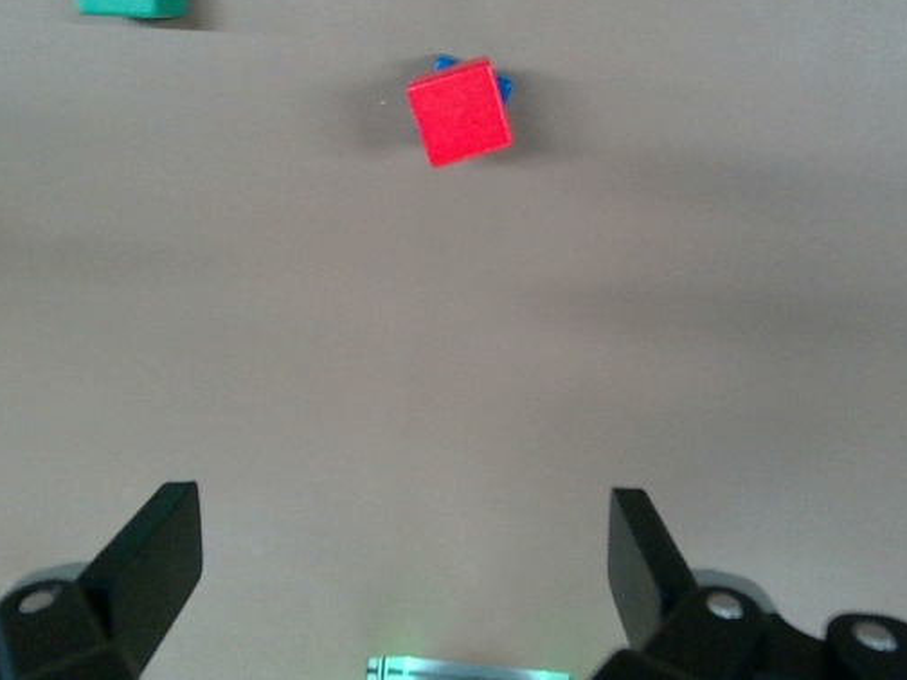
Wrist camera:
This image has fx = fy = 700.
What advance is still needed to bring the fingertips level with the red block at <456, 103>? 0.242 m
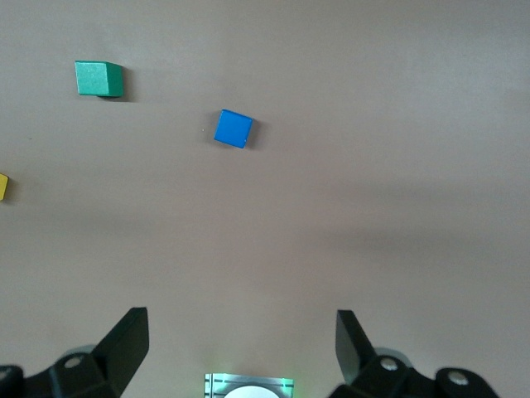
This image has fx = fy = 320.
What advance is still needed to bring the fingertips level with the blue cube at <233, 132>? 0.362 m
